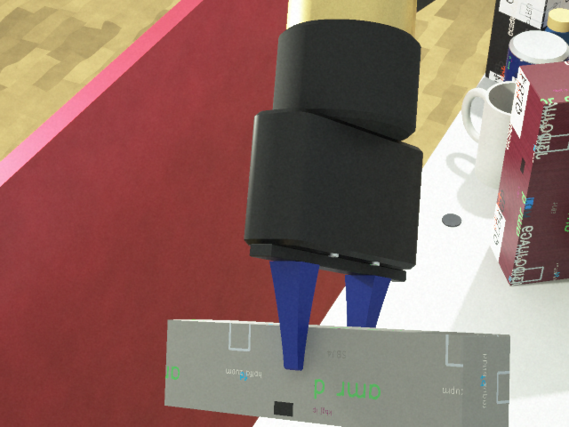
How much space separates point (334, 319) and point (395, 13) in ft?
1.935

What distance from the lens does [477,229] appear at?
1.221 meters

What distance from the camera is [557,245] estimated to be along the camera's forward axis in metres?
1.131

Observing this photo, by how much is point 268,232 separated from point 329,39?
0.321 ft

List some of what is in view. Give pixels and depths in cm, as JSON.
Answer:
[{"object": "coin", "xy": [452, 220], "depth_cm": 123.0}]

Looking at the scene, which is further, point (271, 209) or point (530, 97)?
point (530, 97)

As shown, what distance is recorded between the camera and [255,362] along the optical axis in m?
0.568

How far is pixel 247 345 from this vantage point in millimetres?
572

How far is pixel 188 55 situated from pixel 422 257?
317mm

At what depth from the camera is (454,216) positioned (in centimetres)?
123.4

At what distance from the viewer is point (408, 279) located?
1163mm

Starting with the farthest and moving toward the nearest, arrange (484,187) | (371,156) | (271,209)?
(484,187) → (371,156) → (271,209)

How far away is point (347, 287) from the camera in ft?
1.949

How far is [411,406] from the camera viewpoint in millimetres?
509

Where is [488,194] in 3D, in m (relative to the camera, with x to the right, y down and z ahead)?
(0.222, -0.021, 1.266)

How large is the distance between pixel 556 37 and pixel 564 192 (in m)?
0.265

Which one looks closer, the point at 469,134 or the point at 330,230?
the point at 330,230

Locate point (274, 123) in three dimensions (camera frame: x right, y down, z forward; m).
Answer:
(-0.005, -0.042, 0.541)
